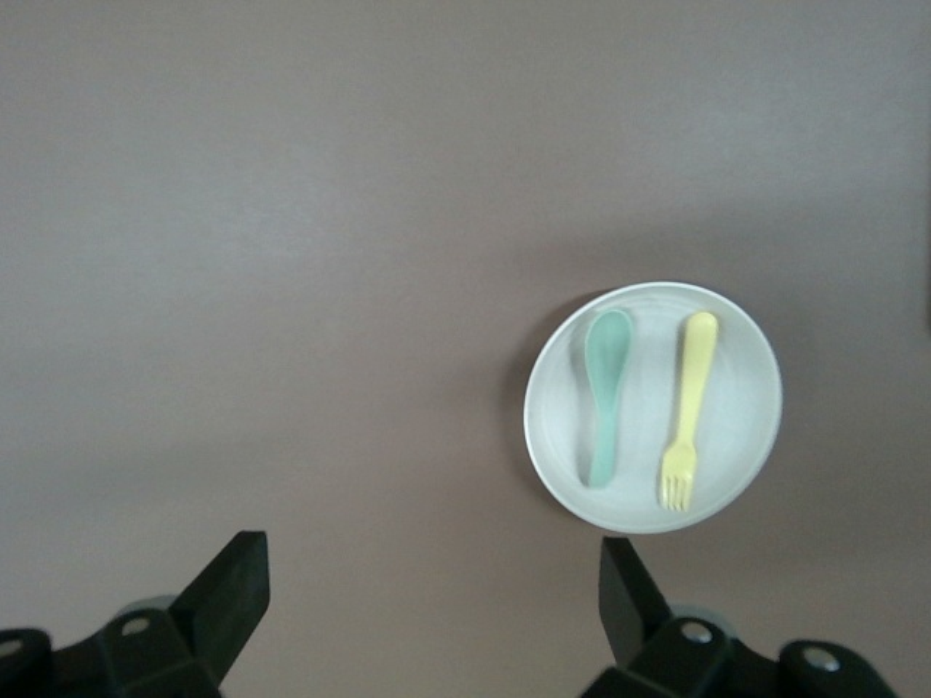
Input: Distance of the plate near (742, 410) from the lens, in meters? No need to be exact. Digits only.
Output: 0.45
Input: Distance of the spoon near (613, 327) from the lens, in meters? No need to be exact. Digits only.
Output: 0.42
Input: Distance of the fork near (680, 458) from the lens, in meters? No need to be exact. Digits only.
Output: 0.45
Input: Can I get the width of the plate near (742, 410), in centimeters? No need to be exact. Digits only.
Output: 20
